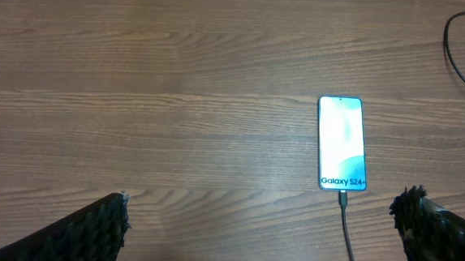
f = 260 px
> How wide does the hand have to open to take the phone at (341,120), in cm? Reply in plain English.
roughly 7.4 cm
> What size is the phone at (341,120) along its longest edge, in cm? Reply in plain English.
I'd guess 15.9 cm.
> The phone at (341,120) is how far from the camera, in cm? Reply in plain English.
Around 45.5 cm.
